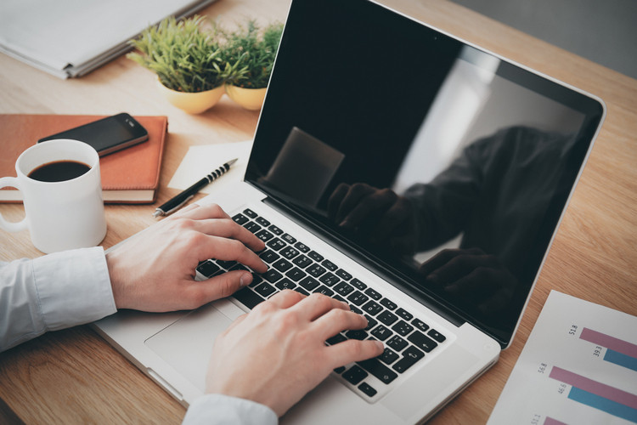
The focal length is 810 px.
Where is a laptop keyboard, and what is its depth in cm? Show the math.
Position in the image: (341, 288)
Endpoints: (233, 218), (416, 361)
Apparent size = sqrt((416 - 233)^2 + (361 - 218)^2) = 232 px
Actual size ≈ 21.9 cm
Distance = focal length * actual size / apparent size = 810 * 21.9 / 232 = 76.5 cm
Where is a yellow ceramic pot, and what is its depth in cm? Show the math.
Position in the image: (192, 99)
Endpoints: (164, 96), (218, 100)
Apparent size = sqrt((218 - 164)^2 + (100 - 96)^2) = 54 px
Actual size ≈ 6.5 cm
Distance = focal length * actual size / apparent size = 810 * 6.5 / 54 = 97.5 cm
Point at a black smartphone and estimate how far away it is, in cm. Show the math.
Position in the image: (106, 133)
Endpoints: (37, 141), (147, 132)
Apparent size = sqrt((147 - 37)^2 + (141 - 132)^2) = 110 px
Actual size ≈ 12.1 cm
Distance = focal length * actual size / apparent size = 810 * 12.1 / 110 = 89.1 cm
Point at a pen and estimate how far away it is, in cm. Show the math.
Position in the image: (192, 190)
Endpoints: (153, 216), (238, 158)
Apparent size = sqrt((238 - 153)^2 + (216 - 158)^2) = 103 px
Actual size ≈ 10.9 cm
Distance = focal length * actual size / apparent size = 810 * 10.9 / 103 = 85.7 cm
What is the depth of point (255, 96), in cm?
96.9
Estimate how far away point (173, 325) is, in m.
0.73
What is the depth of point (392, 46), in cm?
77.1
